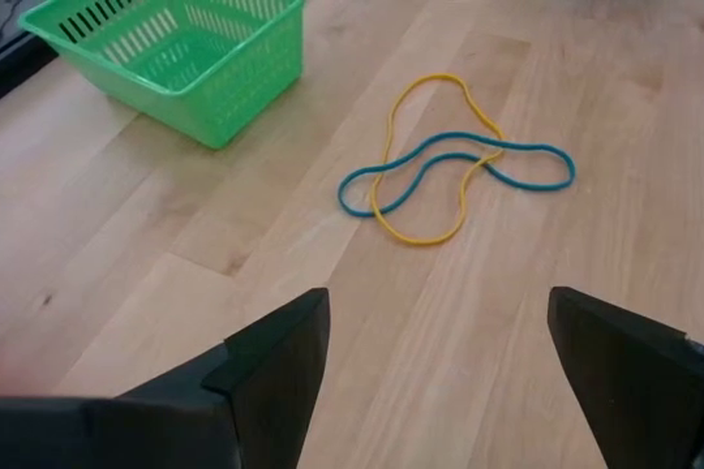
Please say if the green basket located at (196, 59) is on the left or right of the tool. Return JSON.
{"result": "left"}
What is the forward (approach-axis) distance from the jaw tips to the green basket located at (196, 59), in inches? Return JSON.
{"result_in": 10.1}
